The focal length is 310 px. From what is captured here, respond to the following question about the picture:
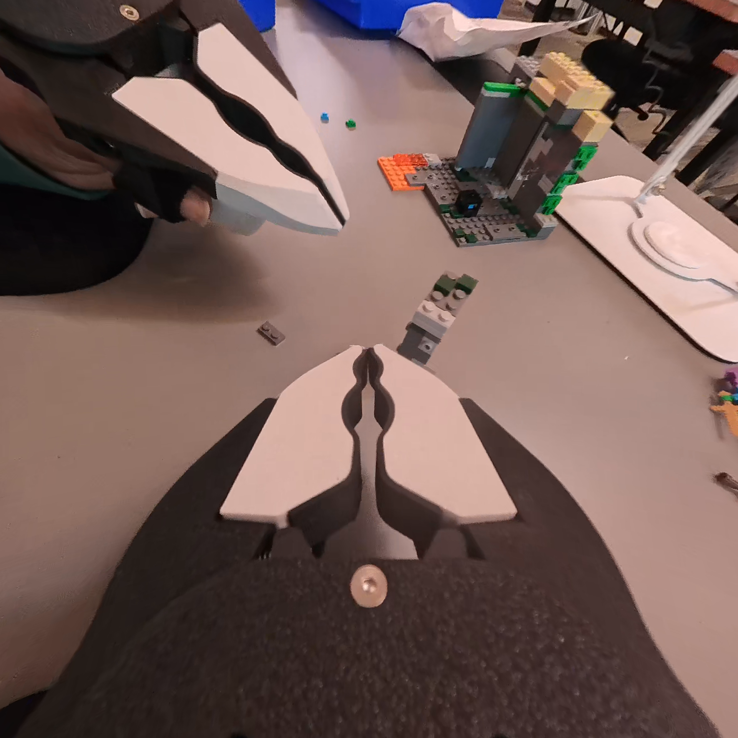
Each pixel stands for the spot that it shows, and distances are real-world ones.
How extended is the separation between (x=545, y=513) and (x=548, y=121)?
315 millimetres

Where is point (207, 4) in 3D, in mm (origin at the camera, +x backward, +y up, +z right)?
(-132, 155, -69)

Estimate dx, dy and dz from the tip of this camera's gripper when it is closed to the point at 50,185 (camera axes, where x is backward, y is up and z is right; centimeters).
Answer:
(-2.9, 9.4, -17.8)

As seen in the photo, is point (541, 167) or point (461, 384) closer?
point (461, 384)

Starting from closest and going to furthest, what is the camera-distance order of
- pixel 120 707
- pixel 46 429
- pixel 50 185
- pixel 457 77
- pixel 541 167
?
pixel 120 707, pixel 46 429, pixel 50 185, pixel 541 167, pixel 457 77

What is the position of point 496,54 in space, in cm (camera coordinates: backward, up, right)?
(-51.9, 52.7, 21.4)

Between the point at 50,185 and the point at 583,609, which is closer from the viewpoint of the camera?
the point at 583,609

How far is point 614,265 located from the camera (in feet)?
0.940

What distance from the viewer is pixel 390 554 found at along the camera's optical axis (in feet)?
0.485

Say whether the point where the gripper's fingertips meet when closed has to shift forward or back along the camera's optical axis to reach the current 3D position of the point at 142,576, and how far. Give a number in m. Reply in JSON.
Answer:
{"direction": "back", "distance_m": 0.090}

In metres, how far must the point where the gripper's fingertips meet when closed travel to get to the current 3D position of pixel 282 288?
0.103

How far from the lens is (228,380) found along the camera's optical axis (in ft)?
0.580

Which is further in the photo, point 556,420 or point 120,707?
point 556,420

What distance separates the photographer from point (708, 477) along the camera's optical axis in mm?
194

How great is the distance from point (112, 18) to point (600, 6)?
2083 millimetres

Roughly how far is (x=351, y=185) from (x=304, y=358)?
0.615 ft

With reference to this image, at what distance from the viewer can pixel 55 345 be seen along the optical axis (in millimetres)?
170

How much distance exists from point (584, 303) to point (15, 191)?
40.8cm

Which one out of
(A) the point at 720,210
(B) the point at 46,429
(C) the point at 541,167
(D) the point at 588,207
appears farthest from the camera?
(A) the point at 720,210

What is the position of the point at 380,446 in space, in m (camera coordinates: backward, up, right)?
(-0.079, -0.020, 0.003)

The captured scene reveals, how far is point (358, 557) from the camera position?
14.5cm

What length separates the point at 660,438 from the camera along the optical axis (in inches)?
7.98

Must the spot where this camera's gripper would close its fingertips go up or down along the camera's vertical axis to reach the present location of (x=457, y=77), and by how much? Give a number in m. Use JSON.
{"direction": "up", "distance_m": 0.413}

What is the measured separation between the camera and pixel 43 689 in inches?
4.35

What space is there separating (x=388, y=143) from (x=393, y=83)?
6.04 inches

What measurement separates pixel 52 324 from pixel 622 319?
1.294ft

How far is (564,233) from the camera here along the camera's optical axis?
0.981 ft
